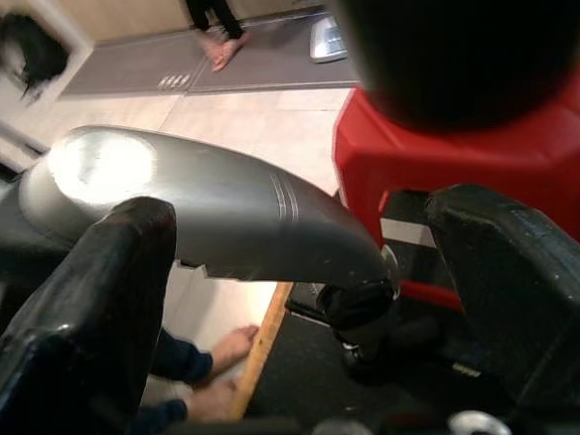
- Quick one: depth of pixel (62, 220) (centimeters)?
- 24 cm
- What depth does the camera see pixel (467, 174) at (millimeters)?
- 397 mm
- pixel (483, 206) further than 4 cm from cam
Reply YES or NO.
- YES
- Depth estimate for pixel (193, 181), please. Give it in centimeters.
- 25 cm
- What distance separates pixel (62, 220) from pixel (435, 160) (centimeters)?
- 34 cm
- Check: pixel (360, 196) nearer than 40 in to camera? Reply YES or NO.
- YES
